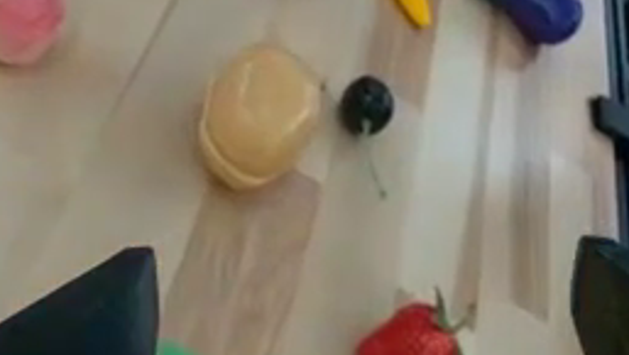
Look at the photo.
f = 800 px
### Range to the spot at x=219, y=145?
0.283 m

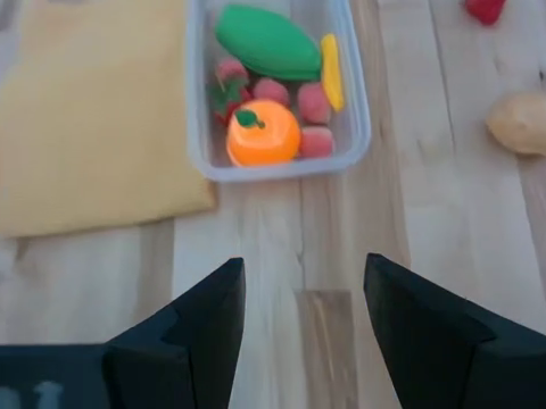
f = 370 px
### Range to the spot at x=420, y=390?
0.074 m

